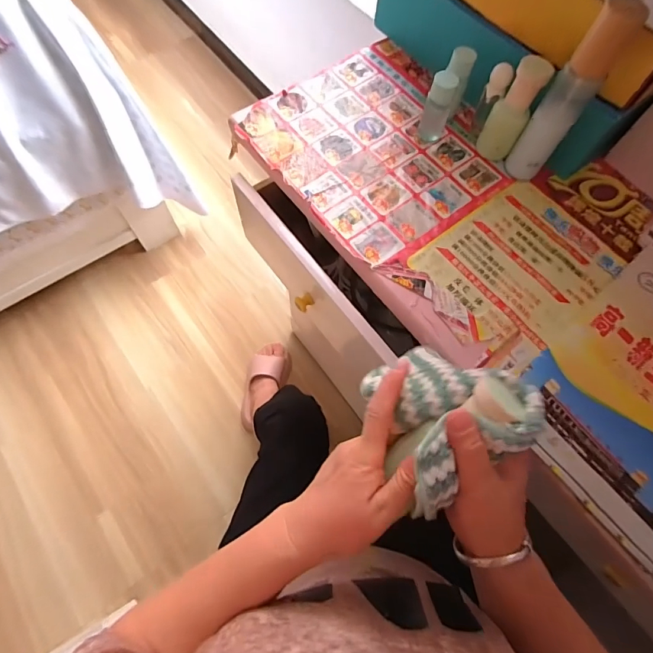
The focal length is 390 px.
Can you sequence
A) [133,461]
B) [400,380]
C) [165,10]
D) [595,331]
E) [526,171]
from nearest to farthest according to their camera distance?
[400,380], [595,331], [526,171], [133,461], [165,10]

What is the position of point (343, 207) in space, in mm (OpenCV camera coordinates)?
(19, -136, 451)

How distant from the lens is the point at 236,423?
1.06 m

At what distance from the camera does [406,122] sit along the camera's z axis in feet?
1.68

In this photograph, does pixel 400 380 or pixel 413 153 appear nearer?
pixel 400 380

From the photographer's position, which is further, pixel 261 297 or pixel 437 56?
pixel 261 297

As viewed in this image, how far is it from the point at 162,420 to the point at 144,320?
306mm

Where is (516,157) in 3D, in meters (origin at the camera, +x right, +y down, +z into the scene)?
(0.226, -0.202, 0.470)

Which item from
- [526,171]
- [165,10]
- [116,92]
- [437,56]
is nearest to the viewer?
[526,171]

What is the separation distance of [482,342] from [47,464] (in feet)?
3.69

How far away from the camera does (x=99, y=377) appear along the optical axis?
3.592ft

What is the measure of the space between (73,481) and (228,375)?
454mm

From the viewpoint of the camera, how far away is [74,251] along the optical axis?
1.12 meters

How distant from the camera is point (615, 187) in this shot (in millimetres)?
490

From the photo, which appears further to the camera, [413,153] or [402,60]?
[402,60]

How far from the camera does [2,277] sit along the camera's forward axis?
3.311ft

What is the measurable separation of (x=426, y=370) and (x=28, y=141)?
3.057 ft

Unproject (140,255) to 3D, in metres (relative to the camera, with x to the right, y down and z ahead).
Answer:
(-0.603, -0.229, 1.279)

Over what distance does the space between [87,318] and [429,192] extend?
1.09m

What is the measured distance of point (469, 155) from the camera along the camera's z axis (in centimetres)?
49.5

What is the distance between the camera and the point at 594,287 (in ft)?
1.41

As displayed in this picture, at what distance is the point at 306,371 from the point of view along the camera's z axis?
115.5 cm

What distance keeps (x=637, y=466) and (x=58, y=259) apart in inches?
51.58
